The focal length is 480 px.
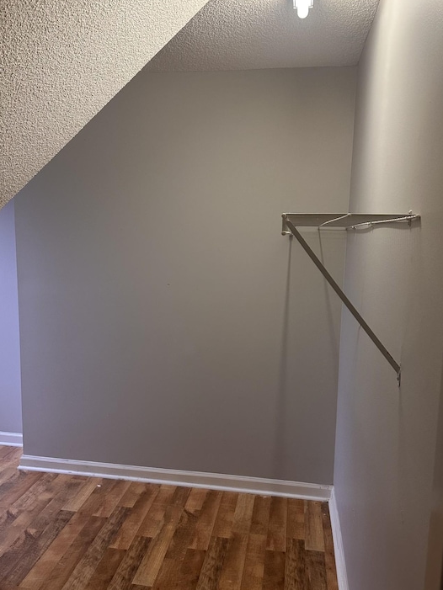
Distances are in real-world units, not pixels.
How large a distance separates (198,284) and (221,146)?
2.58 ft

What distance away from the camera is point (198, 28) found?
2.16m

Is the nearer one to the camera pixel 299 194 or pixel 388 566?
pixel 388 566

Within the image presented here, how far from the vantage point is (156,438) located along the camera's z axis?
2905 mm

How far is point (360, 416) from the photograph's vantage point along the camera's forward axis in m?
1.82

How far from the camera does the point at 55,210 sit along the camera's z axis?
9.34ft

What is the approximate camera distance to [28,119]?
131 cm

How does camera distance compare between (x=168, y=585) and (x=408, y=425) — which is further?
(x=168, y=585)

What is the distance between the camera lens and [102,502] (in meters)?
2.67

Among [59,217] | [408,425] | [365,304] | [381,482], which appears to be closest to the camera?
[408,425]

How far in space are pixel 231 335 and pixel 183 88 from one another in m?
1.42

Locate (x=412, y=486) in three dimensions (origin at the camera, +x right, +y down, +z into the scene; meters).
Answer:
(0.41, 0.41, 1.02)

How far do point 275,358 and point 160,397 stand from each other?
74cm

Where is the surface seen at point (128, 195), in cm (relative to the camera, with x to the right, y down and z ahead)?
(-54, -58, 278)

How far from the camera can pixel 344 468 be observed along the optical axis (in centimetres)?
227

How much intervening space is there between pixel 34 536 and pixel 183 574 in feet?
2.59

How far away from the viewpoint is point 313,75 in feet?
8.54

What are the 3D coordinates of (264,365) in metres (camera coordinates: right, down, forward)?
(0.25, 0.41, 2.77)

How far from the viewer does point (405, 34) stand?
1359mm

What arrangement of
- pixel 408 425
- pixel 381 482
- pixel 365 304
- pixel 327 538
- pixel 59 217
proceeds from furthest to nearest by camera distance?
pixel 59 217
pixel 327 538
pixel 365 304
pixel 381 482
pixel 408 425

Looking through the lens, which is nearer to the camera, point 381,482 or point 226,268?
point 381,482

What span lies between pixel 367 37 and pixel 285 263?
3.76 ft

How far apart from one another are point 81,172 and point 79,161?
6 cm
